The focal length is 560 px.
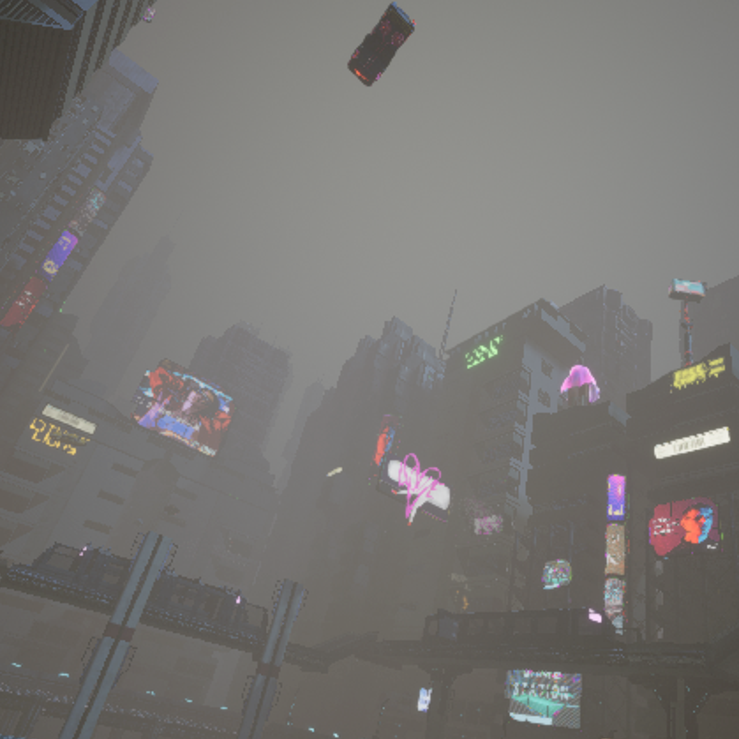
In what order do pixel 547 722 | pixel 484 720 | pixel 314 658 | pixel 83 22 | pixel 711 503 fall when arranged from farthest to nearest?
1. pixel 484 720
2. pixel 314 658
3. pixel 547 722
4. pixel 711 503
5. pixel 83 22

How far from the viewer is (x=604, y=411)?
2576 inches

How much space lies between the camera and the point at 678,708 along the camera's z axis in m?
35.3

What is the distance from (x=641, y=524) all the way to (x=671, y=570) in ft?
66.3

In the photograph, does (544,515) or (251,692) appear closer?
(251,692)

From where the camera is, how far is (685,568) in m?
48.8

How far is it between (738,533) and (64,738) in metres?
56.8

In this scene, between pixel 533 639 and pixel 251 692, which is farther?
pixel 251 692

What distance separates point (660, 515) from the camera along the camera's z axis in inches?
1988

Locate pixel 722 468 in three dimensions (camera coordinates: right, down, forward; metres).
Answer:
(34.24, 9.71, 50.98)

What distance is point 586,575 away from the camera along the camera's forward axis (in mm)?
57641

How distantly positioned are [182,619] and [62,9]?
45.1 meters

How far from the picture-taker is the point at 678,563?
47034mm

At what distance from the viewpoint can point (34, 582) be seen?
152 feet

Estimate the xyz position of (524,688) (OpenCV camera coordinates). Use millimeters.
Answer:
(16277, 33444, 54294)

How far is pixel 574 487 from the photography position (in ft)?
211

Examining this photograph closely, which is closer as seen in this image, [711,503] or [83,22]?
[83,22]

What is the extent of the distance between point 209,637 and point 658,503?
4608 centimetres

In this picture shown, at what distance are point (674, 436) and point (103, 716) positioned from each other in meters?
72.4

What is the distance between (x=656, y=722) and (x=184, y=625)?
42.2 m

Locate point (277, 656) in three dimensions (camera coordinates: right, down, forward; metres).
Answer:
(-8.71, 28.13, 52.94)

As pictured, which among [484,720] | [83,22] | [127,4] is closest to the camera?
[83,22]

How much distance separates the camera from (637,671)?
38.9m
